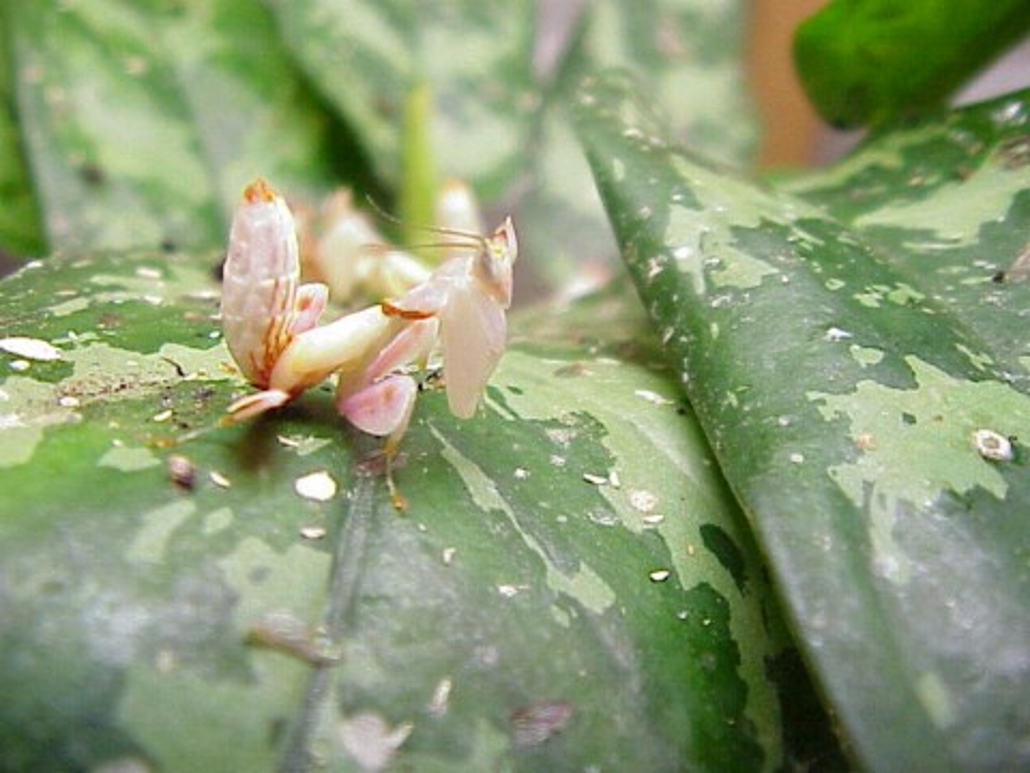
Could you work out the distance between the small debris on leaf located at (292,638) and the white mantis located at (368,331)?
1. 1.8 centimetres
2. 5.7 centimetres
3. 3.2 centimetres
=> 3. 3.2 centimetres
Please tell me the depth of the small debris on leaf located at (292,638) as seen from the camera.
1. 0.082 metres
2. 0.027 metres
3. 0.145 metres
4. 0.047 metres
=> 3. 0.145 metres
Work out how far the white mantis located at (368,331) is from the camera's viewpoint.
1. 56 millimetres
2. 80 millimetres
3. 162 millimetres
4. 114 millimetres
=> 3. 162 millimetres
